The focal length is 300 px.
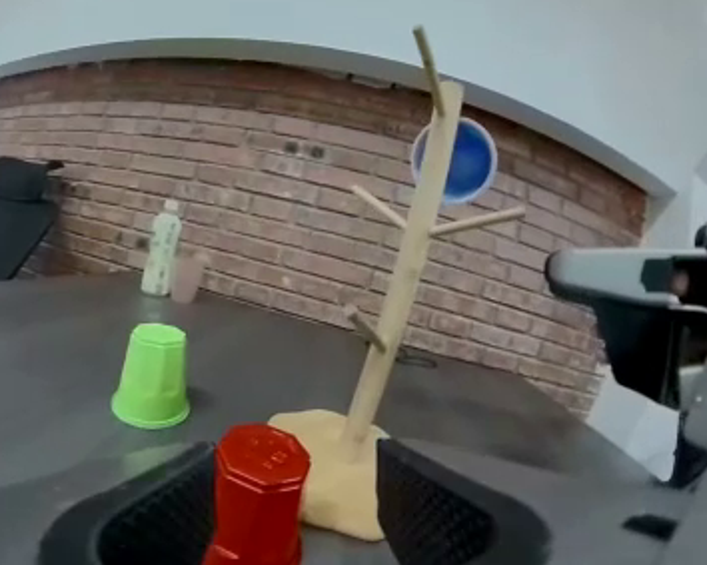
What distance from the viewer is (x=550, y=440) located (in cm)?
43.5

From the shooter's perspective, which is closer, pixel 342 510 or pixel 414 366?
pixel 342 510

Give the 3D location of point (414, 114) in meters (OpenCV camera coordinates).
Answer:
(0.178, -0.458, 0.777)

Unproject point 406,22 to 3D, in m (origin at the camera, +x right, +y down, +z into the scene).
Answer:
(0.156, -0.643, 0.626)

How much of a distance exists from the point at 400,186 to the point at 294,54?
44.4 cm

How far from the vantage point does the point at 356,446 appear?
242 millimetres

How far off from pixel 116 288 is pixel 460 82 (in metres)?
0.95

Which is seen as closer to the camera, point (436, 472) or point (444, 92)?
point (436, 472)

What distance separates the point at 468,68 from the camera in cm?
64.3

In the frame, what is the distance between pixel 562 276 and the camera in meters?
0.18

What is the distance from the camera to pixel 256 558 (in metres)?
0.10

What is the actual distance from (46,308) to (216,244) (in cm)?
48.1

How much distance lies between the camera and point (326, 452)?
250 millimetres

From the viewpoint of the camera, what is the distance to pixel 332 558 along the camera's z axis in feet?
0.51

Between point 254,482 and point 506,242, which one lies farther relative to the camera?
point 506,242

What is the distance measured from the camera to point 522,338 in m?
0.83

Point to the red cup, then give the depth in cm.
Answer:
[258, 508], 9.7 cm

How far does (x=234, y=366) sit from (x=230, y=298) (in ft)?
1.41
